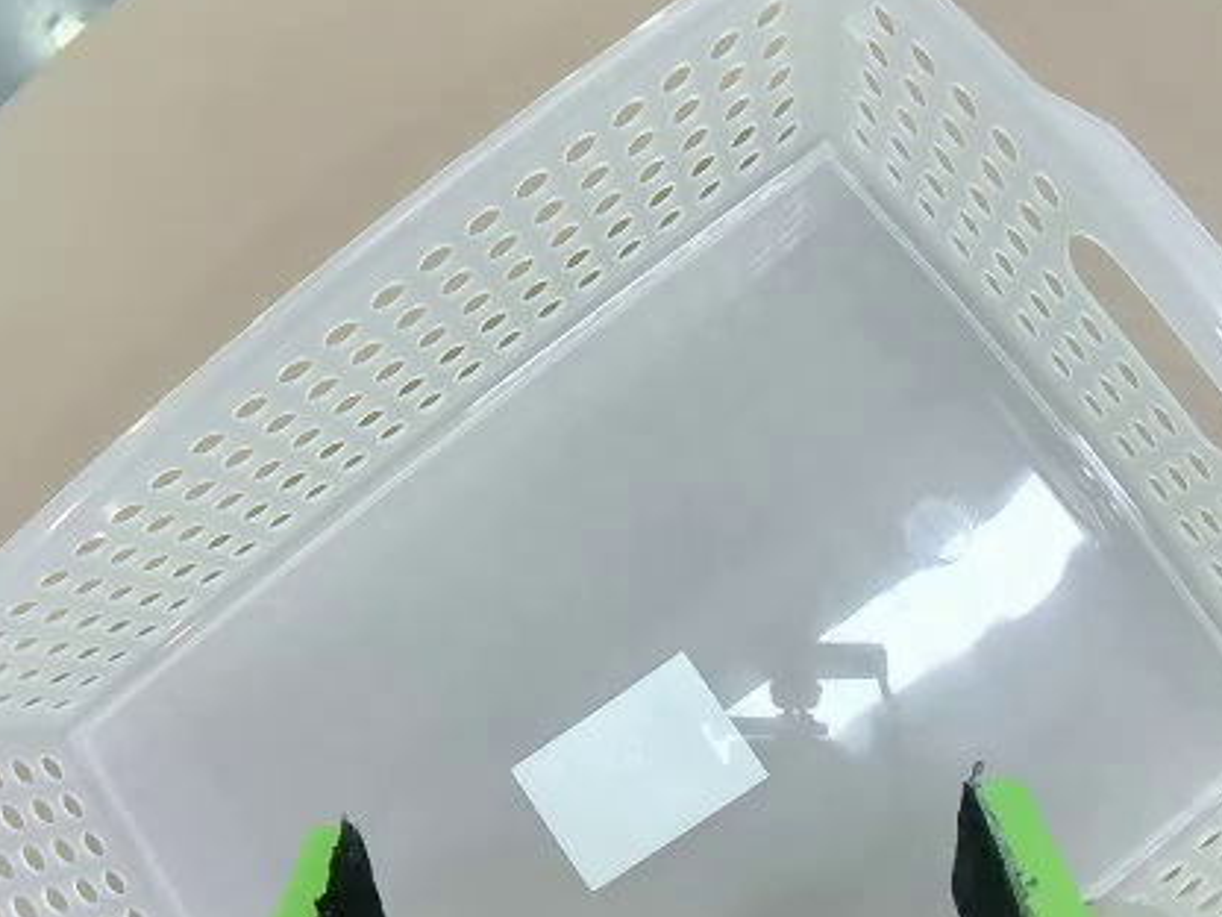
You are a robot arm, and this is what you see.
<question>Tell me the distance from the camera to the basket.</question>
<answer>Approximately 9.0 inches</answer>
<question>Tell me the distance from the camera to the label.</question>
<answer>Approximately 9.5 inches</answer>
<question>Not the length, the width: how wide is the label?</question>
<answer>Approximately 1.4 inches</answer>
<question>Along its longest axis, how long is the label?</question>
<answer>Approximately 2.0 inches</answer>
